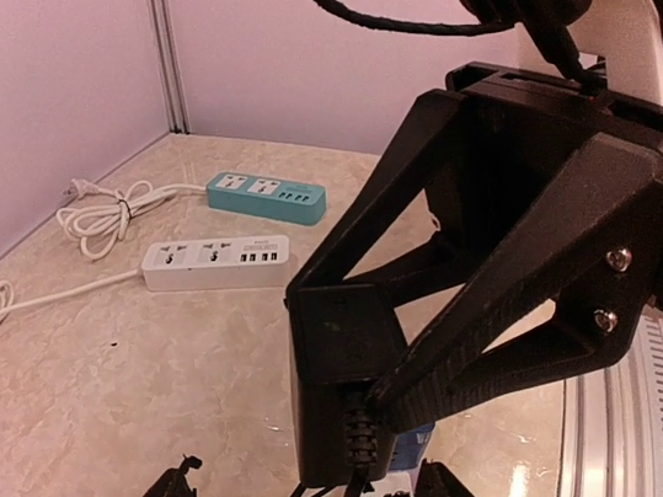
Pushing the black plug to the white power strip moves it, in depth from the camera, farther
Vertical direction in the photo, the black plug to the white power strip: up.
In the frame, the black plug relative to the white power strip is on the right.
